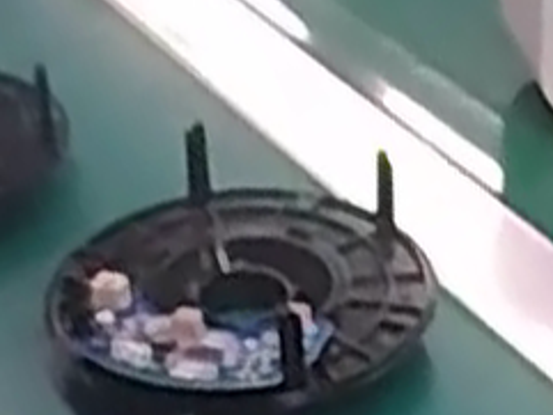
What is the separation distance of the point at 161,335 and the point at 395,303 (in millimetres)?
68

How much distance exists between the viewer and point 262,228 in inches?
20.07

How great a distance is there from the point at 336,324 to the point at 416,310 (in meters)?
0.026

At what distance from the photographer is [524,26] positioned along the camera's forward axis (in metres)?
0.590

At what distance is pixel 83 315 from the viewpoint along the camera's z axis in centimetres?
45.7

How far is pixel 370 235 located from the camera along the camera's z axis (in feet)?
1.649

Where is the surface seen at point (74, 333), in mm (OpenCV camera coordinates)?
(-52, 32, 457)

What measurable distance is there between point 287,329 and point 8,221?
117mm

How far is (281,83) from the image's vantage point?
1.137 m

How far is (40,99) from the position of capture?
0.570 m

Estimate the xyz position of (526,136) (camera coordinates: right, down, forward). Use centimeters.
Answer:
(8.7, -2.5, 60.1)

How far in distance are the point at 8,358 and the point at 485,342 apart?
16.0cm

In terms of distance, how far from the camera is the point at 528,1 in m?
0.581

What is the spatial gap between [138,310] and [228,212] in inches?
2.81

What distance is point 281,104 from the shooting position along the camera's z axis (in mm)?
1165

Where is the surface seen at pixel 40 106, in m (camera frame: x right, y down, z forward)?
(-0.075, -0.032, 0.571)

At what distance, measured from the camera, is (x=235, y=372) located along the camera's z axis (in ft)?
1.426
